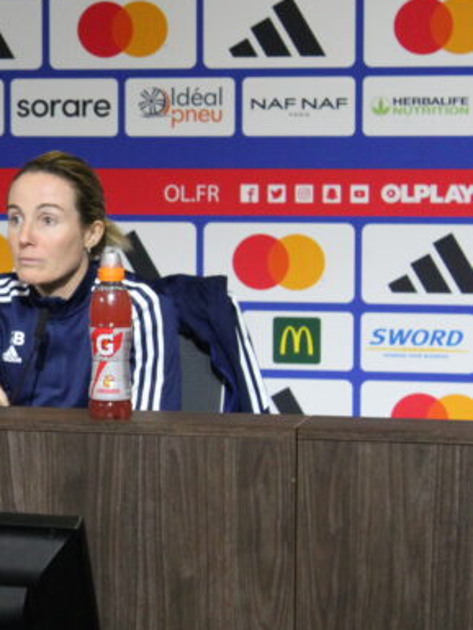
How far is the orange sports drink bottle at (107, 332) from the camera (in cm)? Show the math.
Edge pixels: (110, 246), (109, 419)
Real size ~ 23.8 cm
Size in the image = sqrt((110 - 109)**2 + (419 - 246)**2) = 173 px
Focal length ~ 6170 px
Distance from the camera = focal length * real size / size in the image = 6170 * 23.8 / 173 = 848.8 cm
